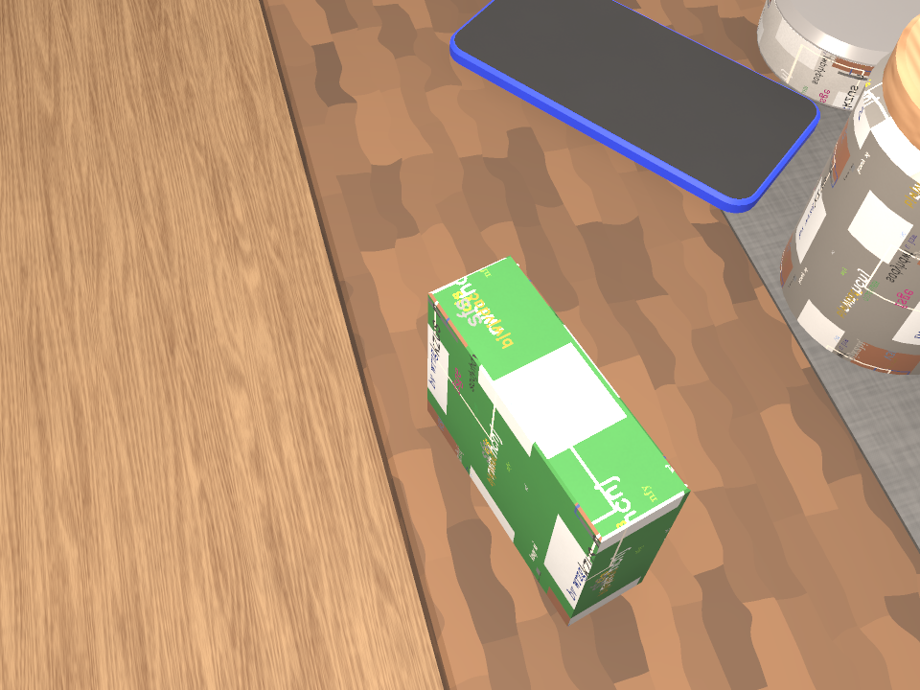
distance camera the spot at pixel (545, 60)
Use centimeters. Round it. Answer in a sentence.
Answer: The camera is separated from the spot at pixel (545, 60) by 46 cm.
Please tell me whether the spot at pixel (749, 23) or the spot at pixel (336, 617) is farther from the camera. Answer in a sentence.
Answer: Ranking the spot at pixel (749, 23) and the spot at pixel (336, 617) by depth, the farther comes out as the spot at pixel (336, 617).
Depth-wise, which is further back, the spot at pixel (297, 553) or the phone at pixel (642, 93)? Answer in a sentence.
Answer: Measured from the camera, the farther of the spot at pixel (297, 553) and the phone at pixel (642, 93) is the spot at pixel (297, 553).
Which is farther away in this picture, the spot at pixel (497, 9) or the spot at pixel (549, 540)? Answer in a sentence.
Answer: Out of the spot at pixel (497, 9) and the spot at pixel (549, 540), the one further from the camera is the spot at pixel (497, 9).
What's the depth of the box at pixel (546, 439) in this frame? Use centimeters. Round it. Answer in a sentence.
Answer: The scene depth at the box at pixel (546, 439) is 28 cm.
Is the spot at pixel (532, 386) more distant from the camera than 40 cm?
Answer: Nope.
